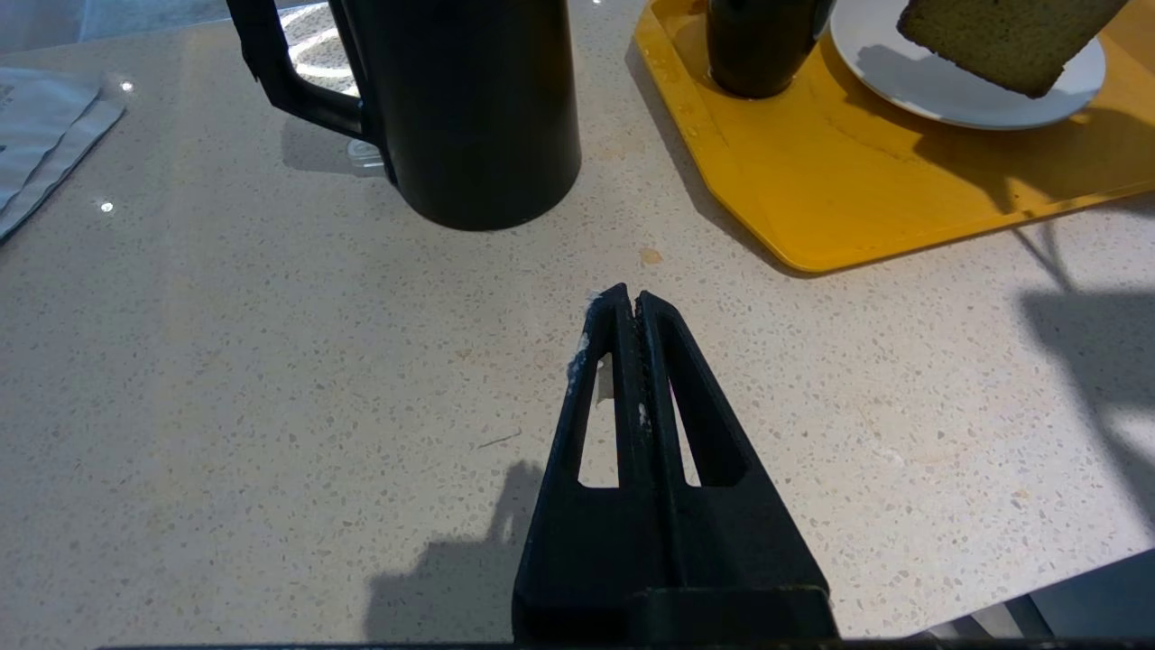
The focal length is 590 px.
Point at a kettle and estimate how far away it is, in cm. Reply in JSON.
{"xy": [469, 107], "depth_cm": 31.4}
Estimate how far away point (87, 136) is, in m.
0.437
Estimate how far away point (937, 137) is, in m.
0.433
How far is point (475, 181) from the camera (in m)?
0.357
